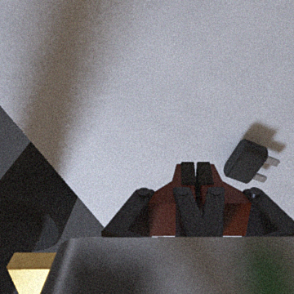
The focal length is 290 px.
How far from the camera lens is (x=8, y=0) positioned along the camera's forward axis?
0.725ft

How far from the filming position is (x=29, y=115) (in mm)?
274

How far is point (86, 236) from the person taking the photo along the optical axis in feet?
6.082

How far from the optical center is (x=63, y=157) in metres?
0.298

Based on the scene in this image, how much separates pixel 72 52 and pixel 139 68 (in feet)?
0.176

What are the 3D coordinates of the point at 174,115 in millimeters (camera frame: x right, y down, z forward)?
(25, -28, 258)

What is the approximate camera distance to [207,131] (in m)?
0.264

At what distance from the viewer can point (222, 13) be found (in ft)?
0.681

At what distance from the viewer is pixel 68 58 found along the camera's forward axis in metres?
0.240

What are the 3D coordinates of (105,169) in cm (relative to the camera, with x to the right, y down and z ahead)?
(-4.2, 2.3, 30.1)

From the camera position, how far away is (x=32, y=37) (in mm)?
234

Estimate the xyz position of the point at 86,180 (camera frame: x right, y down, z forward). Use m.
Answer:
(-0.062, 0.036, 0.312)

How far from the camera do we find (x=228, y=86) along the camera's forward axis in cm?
23.7
